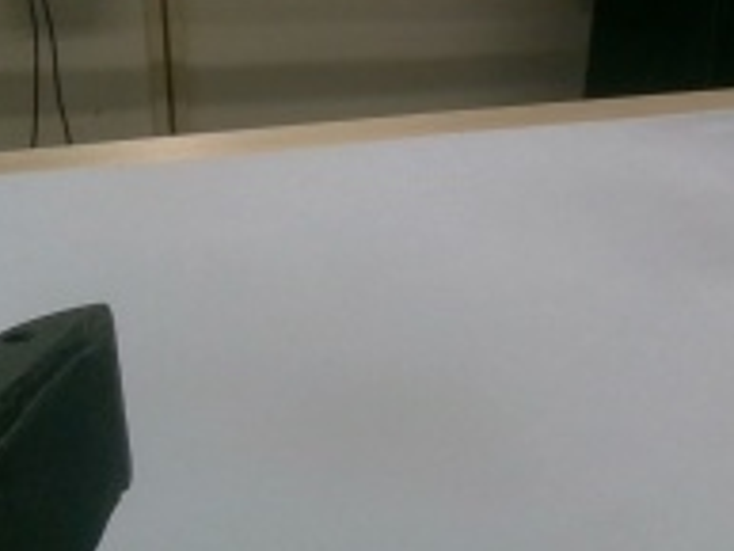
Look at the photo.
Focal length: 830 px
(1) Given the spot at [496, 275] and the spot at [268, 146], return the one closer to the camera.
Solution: The spot at [496, 275]
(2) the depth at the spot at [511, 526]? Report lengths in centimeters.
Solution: 21.9 centimeters
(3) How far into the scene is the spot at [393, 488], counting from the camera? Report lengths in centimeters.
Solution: 23.1 centimeters
